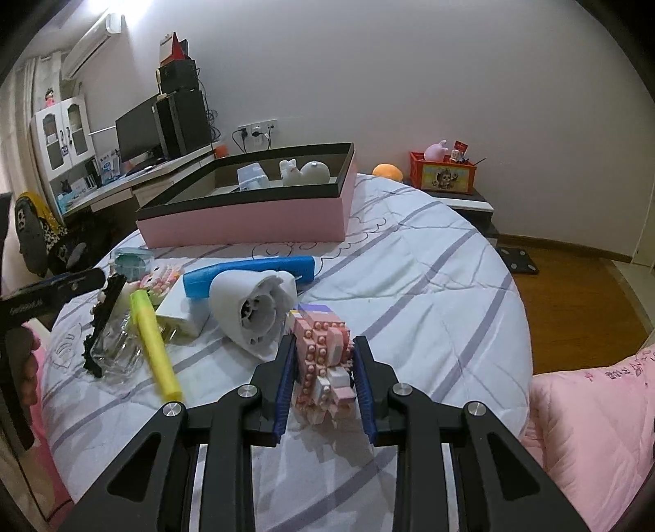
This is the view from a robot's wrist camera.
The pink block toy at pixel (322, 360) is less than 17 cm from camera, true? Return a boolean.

true

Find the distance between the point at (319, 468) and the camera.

The point at (319, 468) is at a depth of 9.2 cm.

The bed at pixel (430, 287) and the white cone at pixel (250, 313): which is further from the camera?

Between the bed at pixel (430, 287) and the white cone at pixel (250, 313), the greater distance from the camera belongs to the bed.

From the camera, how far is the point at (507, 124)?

Judging by eye, the point at (507, 124) is 91.9 cm from the camera.

